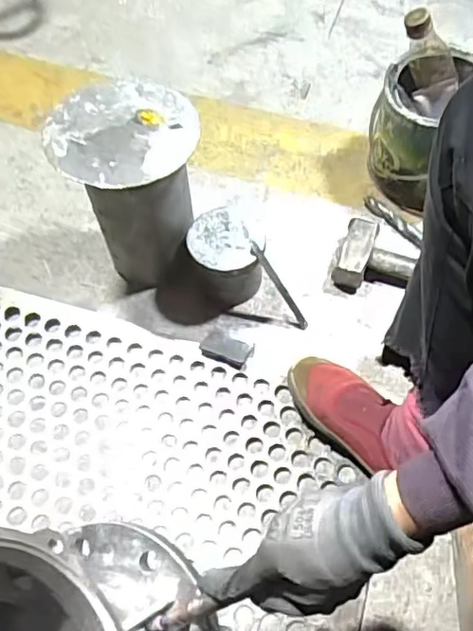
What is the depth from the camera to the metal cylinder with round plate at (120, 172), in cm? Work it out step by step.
Edge pixels: (133, 79), (133, 289)
Actual size across the view ≈ 24.7 cm
Size in the image = 289 - 79 = 210 px
Focal length ≈ 590 px
Distance = focal length · actual size / size in the image = 590 · 24.7 / 210 = 69.4 cm
